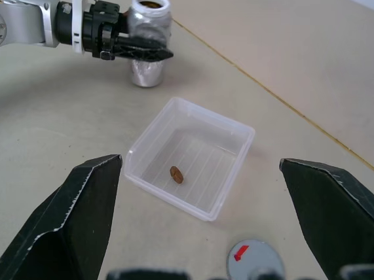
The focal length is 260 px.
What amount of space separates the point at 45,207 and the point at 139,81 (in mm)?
319

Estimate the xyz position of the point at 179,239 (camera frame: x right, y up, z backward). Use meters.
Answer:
(-0.008, -0.100, -0.258)

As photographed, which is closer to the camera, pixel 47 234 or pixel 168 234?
pixel 47 234

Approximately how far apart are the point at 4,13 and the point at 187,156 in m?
0.250

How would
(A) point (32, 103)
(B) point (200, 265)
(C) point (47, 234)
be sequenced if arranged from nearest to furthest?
(C) point (47, 234)
(B) point (200, 265)
(A) point (32, 103)

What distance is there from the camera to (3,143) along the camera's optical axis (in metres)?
0.301

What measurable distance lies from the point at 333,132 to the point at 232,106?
14.0 cm

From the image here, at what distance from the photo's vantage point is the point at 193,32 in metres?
0.454

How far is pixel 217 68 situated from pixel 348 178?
35.8cm

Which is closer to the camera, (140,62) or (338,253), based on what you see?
(338,253)

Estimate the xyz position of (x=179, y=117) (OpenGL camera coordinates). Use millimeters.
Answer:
(-10, 30, -341)

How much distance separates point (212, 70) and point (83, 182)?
0.363m

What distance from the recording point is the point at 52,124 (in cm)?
32.3

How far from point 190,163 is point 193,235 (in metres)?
0.083

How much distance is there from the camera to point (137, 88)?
0.372 m

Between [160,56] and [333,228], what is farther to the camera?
[160,56]

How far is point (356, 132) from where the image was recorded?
14.06 inches

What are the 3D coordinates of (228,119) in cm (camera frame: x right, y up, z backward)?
(5.1, 2.5, -31.9)

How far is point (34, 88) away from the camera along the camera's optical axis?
353 millimetres

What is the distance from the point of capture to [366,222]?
0.062 meters

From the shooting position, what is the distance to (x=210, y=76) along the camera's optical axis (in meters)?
0.397

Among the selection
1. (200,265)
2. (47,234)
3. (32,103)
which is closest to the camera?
(47,234)

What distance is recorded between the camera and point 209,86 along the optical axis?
1.258 feet
